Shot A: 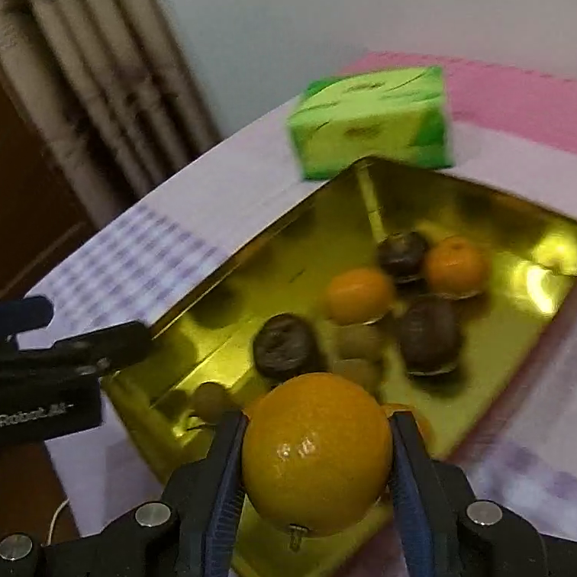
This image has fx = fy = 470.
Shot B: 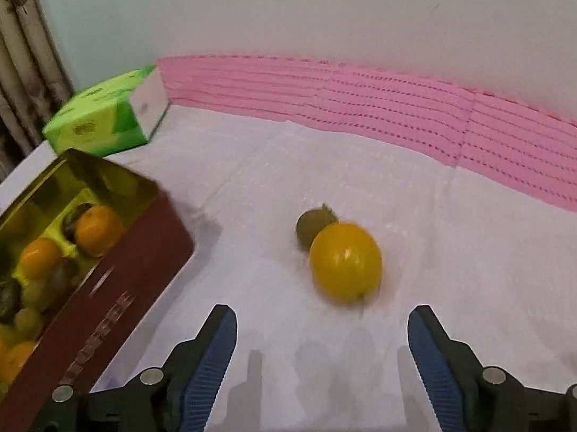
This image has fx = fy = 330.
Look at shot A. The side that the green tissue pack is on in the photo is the right.
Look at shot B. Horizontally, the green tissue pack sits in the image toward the left.
